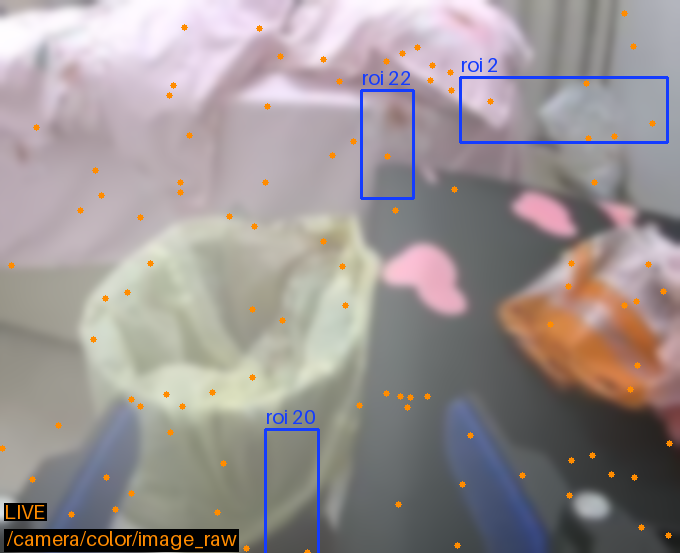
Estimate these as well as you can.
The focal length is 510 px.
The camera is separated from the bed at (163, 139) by 0.600 m.
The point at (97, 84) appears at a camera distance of 0.548 m.
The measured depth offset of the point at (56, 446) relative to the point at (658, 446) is 0.536 m.
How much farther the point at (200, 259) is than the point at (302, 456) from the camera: 0.129 m.
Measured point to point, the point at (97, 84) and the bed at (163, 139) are 0.112 m apart.
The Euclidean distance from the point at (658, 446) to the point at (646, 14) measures 1.974 m.
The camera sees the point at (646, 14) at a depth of 1.546 m.
